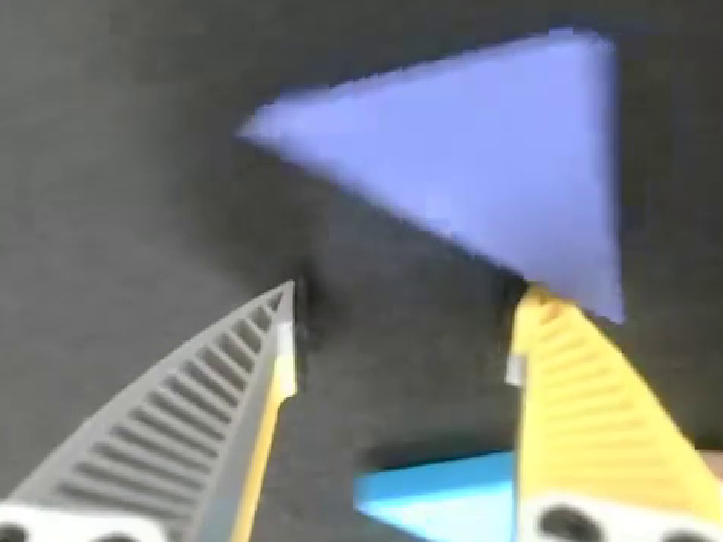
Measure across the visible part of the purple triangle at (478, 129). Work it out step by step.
Actual size ~ 3.0 cm
Opposite edges: (429, 229), (523, 39)
Size in pixels = sqrt((523 - 429)**2 + (229 - 39)**2) = 212 px
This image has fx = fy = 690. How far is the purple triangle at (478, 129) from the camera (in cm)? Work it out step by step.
Depth = focal length * actual size / size in pixels = 690 * 3.0 / 212 = 9.8 cm
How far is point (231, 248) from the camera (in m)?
0.10
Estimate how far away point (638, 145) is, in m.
0.10
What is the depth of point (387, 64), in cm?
9.3
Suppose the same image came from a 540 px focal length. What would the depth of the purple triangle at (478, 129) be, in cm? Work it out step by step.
Depth = focal length * actual size / size in pixels = 540 * 3.0 / 212 = 7.6 cm
